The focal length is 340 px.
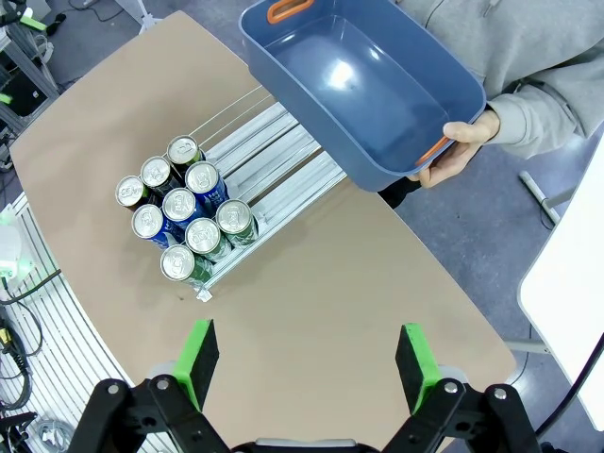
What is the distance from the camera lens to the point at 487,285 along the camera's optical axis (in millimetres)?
1538

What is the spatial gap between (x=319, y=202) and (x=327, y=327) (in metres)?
0.231

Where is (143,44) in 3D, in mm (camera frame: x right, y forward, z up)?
(-402, 703, 482)

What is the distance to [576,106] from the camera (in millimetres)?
365

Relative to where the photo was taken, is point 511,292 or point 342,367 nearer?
point 342,367

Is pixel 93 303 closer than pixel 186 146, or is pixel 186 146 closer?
pixel 186 146

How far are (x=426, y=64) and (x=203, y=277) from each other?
474 millimetres

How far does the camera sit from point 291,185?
24.98 inches

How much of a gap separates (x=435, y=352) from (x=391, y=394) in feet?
0.383

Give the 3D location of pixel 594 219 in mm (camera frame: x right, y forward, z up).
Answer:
(785, 675, 42)

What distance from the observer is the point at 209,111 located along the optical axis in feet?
2.186

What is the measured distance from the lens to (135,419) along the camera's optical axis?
3.29 inches

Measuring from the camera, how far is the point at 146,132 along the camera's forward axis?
2.138ft

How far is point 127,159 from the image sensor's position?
63.8 cm

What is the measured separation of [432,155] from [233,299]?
1.351 ft

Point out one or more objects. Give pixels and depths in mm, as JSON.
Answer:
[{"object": "blue bin", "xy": [363, 89], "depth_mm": 450}, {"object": "dispenser", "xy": [273, 137], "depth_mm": 653}]

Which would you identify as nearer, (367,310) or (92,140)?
(367,310)

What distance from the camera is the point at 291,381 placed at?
568mm
